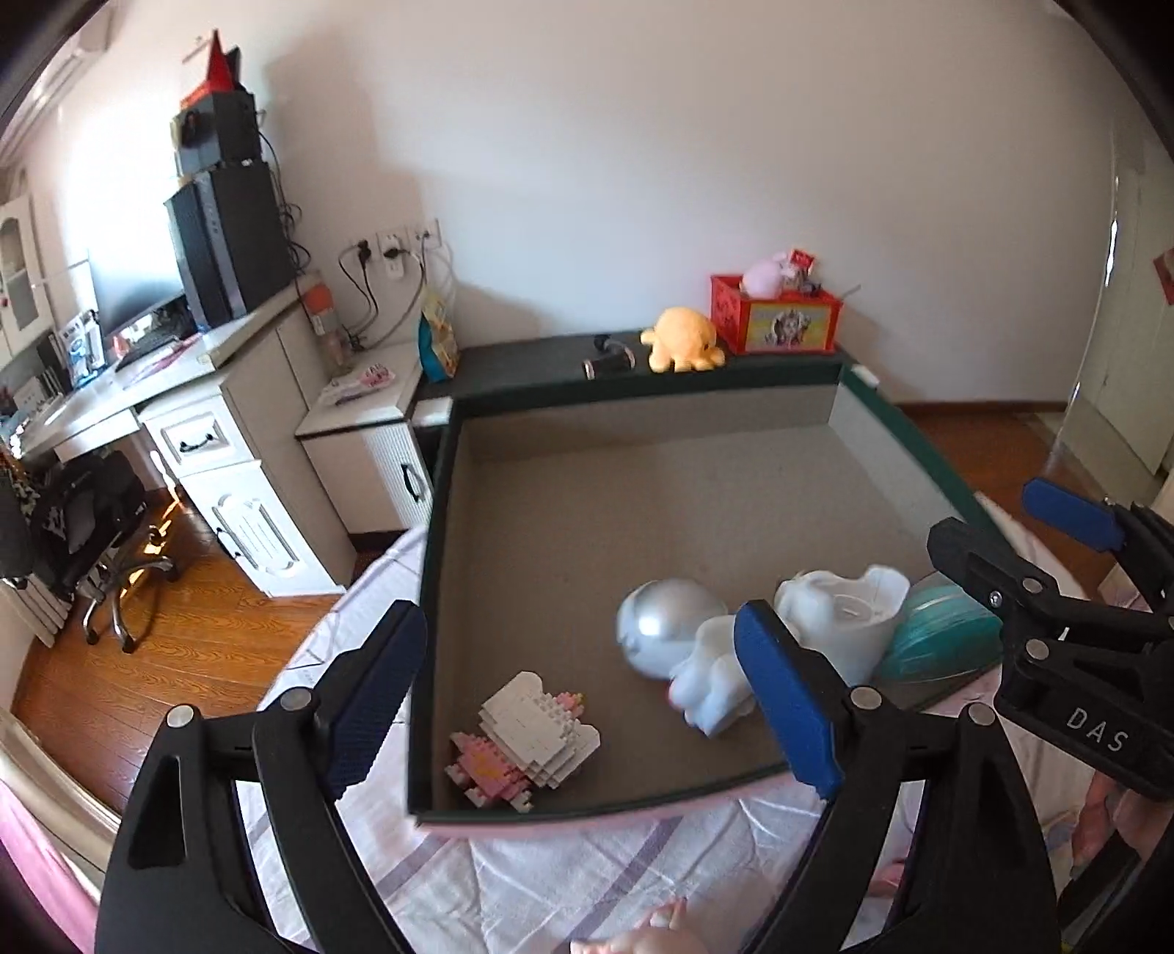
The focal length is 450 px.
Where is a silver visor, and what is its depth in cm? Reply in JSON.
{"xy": [683, 646], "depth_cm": 15.9}
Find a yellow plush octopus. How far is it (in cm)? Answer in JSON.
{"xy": [683, 341], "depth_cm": 97.4}
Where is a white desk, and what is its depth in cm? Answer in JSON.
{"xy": [221, 410], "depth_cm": 67.7}
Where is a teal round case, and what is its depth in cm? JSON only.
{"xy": [946, 630], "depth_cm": 14.2}
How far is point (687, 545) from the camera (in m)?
0.243
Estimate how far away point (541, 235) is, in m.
1.051
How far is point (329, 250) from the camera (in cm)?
98.3
